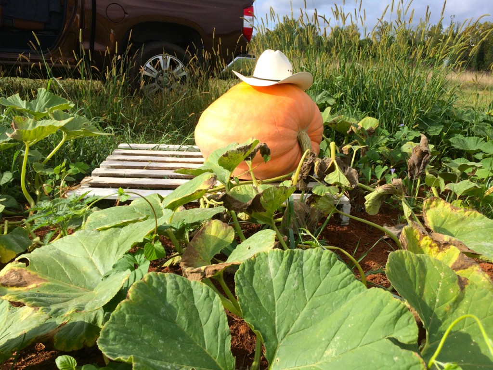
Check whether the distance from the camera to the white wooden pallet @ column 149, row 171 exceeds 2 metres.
yes
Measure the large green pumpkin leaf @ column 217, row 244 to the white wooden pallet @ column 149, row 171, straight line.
My estimate is 1.17 metres.
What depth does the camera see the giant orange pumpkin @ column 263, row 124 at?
Around 2.71 metres.
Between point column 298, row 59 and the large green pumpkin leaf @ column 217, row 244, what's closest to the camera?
The large green pumpkin leaf @ column 217, row 244 sits closer.
